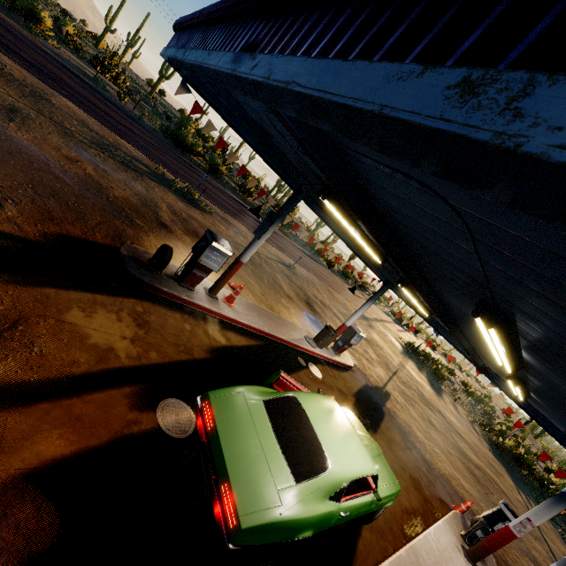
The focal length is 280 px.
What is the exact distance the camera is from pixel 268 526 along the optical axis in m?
3.09

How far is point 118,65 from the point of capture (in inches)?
1543

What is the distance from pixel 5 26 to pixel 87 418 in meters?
21.6

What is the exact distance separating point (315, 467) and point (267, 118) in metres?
5.19

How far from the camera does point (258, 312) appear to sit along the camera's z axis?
9836mm

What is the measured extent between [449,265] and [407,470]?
9.19 metres

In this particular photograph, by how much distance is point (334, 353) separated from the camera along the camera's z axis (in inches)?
504

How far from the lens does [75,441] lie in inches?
128

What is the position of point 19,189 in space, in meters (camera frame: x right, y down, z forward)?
(-5.50, -1.95, 5.91)

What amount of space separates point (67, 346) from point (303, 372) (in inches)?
264

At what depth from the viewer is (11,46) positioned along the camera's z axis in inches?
486

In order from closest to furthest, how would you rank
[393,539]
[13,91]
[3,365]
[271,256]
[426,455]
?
[3,365], [393,539], [13,91], [426,455], [271,256]

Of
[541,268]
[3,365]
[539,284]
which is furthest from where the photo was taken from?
[3,365]

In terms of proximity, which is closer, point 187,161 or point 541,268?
point 541,268

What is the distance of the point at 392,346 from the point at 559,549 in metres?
15.5

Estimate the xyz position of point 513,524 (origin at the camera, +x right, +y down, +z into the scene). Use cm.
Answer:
(577, 606, 709)

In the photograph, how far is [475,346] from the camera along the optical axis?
8.17m

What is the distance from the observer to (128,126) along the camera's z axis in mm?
16953

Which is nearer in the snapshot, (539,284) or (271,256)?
(539,284)

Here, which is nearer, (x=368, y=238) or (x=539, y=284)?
(x=539, y=284)

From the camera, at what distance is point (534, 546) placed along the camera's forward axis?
513 inches

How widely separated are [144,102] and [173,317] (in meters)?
38.6

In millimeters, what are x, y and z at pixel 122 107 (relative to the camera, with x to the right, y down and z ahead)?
(-11964, -13085, 21094)
